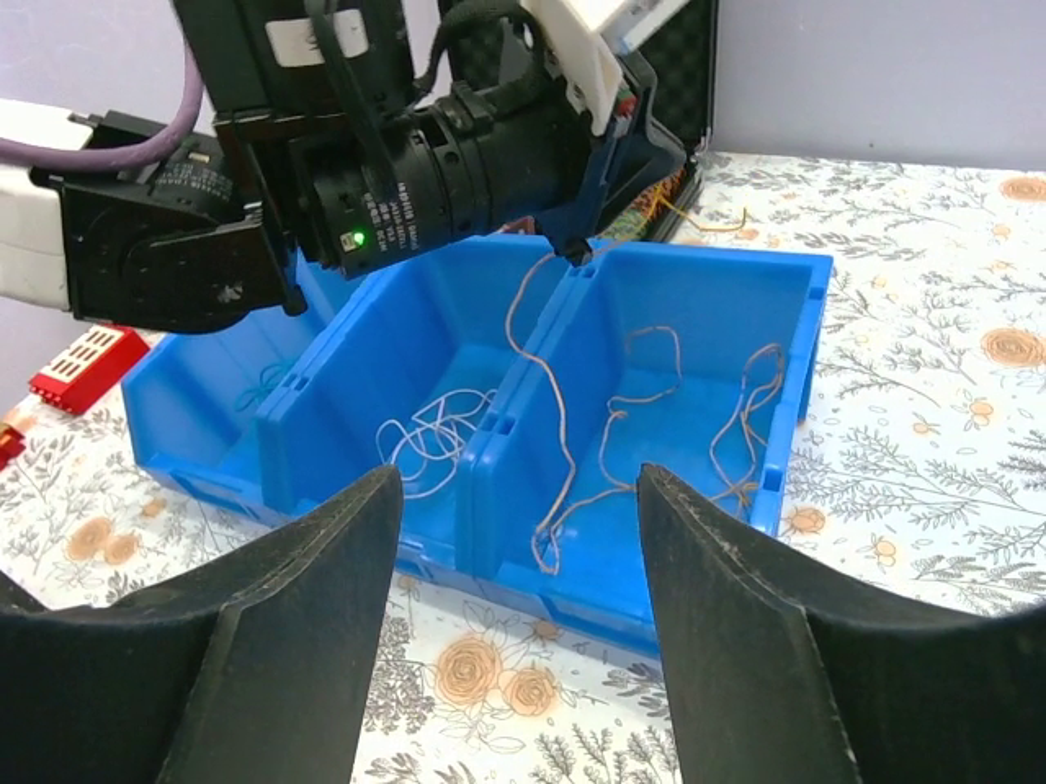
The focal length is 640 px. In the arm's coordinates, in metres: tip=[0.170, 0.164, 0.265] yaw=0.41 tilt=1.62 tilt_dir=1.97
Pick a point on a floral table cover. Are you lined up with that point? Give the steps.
Floral table cover: at (917, 481)
Spot straight below the gripper: (636, 763)
Error right in the image ≈ 0.193 m
Error up in the image ≈ 0.147 m
Image right, in the arm's axes = (cos(yaw), sin(yaw)) = (cos(0.41), sin(0.41)) = (0.917, 0.399)
Image up, in the arm's axes = (-sin(yaw), cos(yaw)) = (-0.399, 0.917)
Move = error right × image right + error up × image up = 0.193 × (0.917, 0.399) + 0.147 × (-0.399, 0.917) = (0.118, 0.212) m
Goal = tip + move = (0.170, 0.164) + (0.118, 0.212) = (0.288, 0.376) m
Length of the move = √(0.118² + 0.212²) = 0.243 m
Lined up (within 0.02 m)? 0.243 ≥ 0.02, so no
